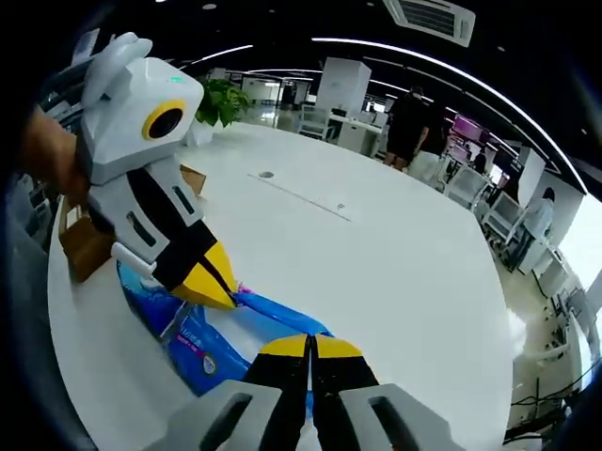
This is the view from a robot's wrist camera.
The depth gap between the point at (x=236, y=334) and the farther point at (x=368, y=146) is 275.0 centimetres.
Going straight from the potted plant @ (x=221, y=98) to the point at (x=368, y=146) covers 286.9 centimetres.
Measured from the camera, the potted plant @ (x=221, y=98) is 52.1 centimetres away.
Judging by eye, the point at (x=446, y=182) is 185.6 centimetres from the camera.
The Euclidean distance from the point at (x=160, y=171) to the point at (x=236, y=334) measures 13.0 centimetres.
